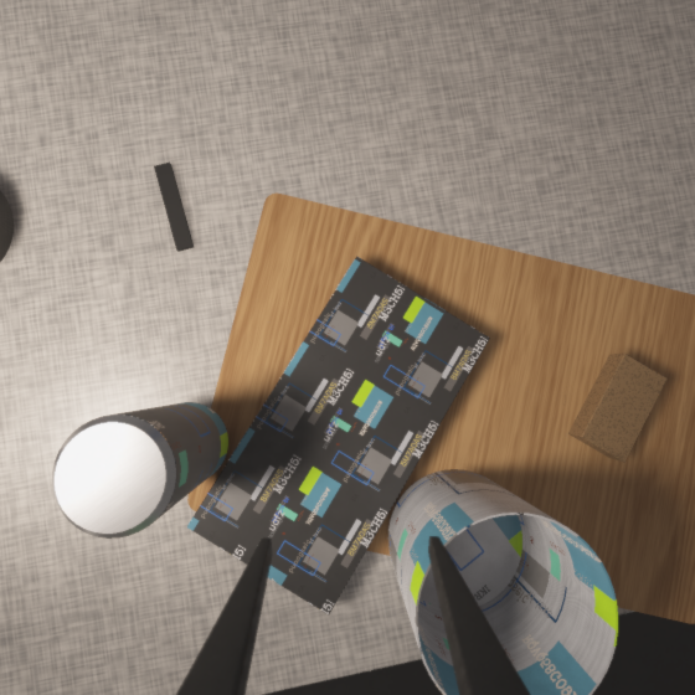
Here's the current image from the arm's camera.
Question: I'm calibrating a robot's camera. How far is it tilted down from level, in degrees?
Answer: roughly 85 deg

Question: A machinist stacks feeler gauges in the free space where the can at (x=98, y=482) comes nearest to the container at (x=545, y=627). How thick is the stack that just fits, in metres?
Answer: roughly 0.15 meters

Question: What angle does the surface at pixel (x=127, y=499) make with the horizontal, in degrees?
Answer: roughly 0 deg

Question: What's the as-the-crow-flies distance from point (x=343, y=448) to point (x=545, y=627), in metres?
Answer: roughly 0.18 meters

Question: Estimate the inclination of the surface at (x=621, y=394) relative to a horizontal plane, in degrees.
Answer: roughly 0 deg

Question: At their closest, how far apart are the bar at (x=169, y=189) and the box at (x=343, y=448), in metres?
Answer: roughly 0.13 meters

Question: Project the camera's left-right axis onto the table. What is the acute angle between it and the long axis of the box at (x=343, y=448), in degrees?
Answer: roughly 58 deg

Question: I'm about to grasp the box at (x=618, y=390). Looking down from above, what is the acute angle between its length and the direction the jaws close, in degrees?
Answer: roughly 59 deg

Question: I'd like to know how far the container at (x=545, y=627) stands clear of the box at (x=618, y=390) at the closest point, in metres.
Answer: roughly 0.08 meters

